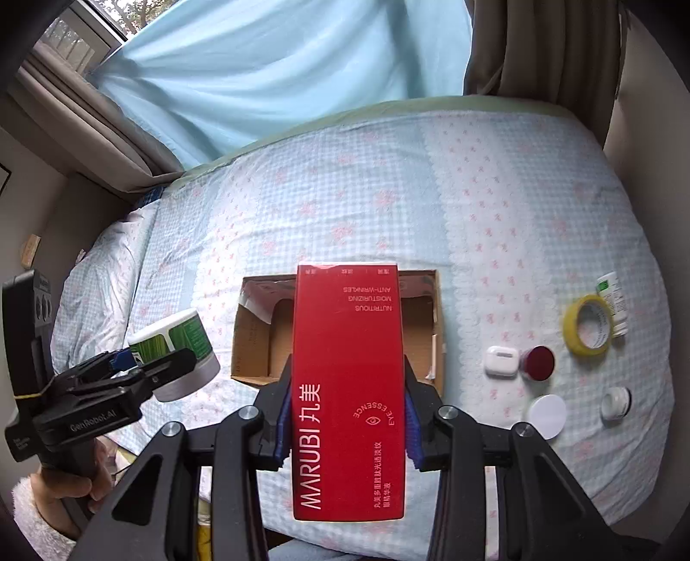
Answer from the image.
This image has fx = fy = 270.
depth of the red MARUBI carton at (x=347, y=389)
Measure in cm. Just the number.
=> 8.8
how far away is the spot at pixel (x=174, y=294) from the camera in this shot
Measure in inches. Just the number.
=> 25.2
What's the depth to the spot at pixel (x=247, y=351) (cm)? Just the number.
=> 42.2
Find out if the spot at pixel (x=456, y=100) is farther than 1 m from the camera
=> no
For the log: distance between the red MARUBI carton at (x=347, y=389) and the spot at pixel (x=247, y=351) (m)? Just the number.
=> 0.379
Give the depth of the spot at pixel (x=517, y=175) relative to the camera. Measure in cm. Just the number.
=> 41.5
